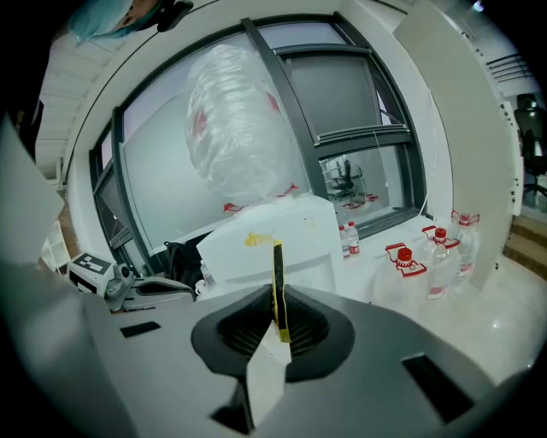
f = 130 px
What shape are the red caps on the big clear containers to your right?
Round
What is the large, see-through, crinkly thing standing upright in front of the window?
A clear plastic bag
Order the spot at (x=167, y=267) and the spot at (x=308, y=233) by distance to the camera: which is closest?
the spot at (x=308, y=233)
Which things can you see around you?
I can see a window, a bulging clear plastic bag, a white container, several bottles with red caps, a black bag and part of a person's head in a blue cap.
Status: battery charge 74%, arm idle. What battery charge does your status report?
74%
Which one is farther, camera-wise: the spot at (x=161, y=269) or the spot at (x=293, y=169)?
the spot at (x=161, y=269)
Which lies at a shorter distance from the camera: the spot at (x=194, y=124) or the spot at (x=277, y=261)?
the spot at (x=277, y=261)
